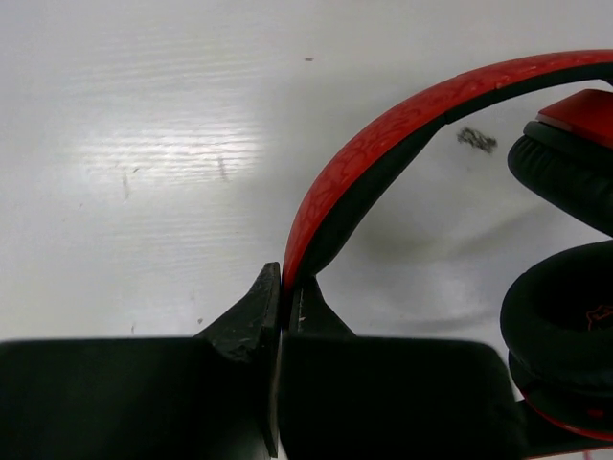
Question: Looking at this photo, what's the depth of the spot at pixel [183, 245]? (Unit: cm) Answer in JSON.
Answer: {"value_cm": 25.9}

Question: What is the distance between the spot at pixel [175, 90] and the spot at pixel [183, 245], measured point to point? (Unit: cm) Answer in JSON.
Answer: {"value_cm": 10.1}

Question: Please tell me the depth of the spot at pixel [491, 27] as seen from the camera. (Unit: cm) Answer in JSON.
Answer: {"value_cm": 23.9}

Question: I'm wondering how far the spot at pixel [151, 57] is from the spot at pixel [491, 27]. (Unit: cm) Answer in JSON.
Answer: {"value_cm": 21.5}

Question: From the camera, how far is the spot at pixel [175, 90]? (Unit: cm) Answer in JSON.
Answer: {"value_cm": 23.4}

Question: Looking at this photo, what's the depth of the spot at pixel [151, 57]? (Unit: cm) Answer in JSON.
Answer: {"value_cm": 22.8}

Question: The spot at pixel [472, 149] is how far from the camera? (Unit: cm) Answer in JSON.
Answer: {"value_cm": 25.8}

